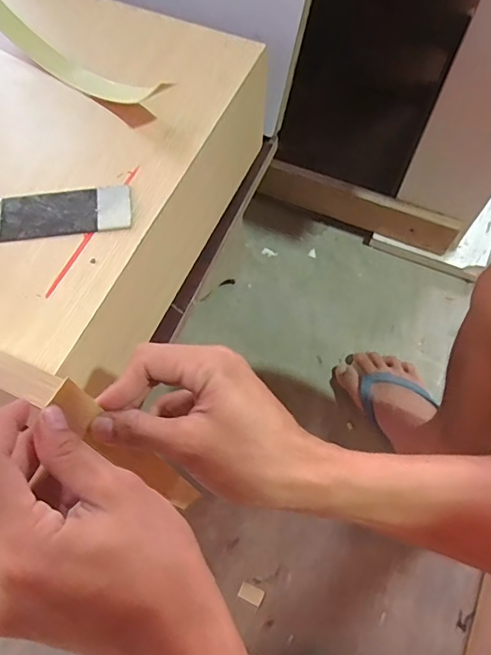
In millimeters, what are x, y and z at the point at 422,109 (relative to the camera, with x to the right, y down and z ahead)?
(354, -435, 1031)

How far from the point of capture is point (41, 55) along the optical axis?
43.0cm

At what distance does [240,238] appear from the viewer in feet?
2.758

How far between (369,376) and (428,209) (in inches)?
11.04

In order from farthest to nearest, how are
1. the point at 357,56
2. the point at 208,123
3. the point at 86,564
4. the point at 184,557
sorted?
the point at 357,56, the point at 208,123, the point at 184,557, the point at 86,564

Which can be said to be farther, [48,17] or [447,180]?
[447,180]

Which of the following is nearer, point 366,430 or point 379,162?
point 366,430

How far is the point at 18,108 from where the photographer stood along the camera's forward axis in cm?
42.6

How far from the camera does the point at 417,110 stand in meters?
1.030

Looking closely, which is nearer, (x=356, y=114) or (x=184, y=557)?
(x=184, y=557)

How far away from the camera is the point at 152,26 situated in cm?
44.9

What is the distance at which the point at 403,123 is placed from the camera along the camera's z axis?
104.2 cm

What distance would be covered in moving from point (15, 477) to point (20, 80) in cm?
38.1

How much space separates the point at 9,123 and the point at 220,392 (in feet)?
1.069

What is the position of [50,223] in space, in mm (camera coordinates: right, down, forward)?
(-142, -74, 350)

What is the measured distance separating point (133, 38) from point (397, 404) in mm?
551

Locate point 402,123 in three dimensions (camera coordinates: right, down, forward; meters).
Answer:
(0.319, -0.411, 1.039)

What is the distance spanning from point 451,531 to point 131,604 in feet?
0.585

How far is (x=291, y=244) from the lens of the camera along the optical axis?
2.898ft

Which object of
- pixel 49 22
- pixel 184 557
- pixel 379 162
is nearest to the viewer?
pixel 184 557

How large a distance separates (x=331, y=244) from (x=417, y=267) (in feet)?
0.500

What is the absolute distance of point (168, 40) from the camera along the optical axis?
439 mm

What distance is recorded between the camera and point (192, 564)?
0.663 ft
